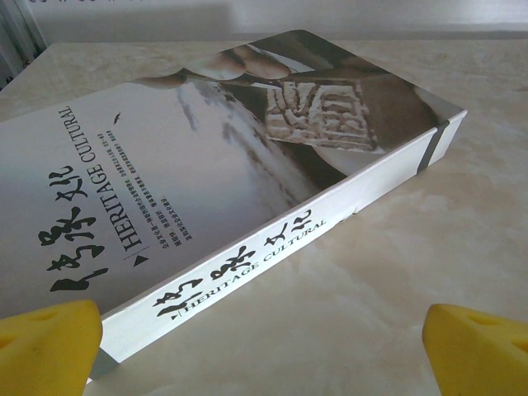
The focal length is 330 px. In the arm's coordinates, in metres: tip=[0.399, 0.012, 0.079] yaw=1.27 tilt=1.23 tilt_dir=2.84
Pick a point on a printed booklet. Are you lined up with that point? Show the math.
Printed booklet: pixel (247, 164)
Going straight down, the gripper lands at: (259, 385)
Offset right in the picture ≈ -0.008 m
Offset up in the picture ≈ 0.099 m
Picture right, in the arm's axes = (cos(yaw), sin(yaw)) = (cos(1.27), sin(1.27)) = (0.296, 0.955)
Picture up, in the arm's axes = (-sin(yaw), cos(yaw)) = (-0.955, 0.296)
Move = offset right × picture right + offset up × picture up = -0.008 × (0.296, 0.955) + 0.099 × (-0.955, 0.296) = (-0.097, 0.022) m
Goal = tip + move = (0.399, 0.012) + (-0.097, 0.022) = (0.302, 0.034) m
Length of the move = √((-0.097)² + 0.022²) = 0.099 m
Lined up (within 0.02 m)? 0.099 ≥ 0.02, so no
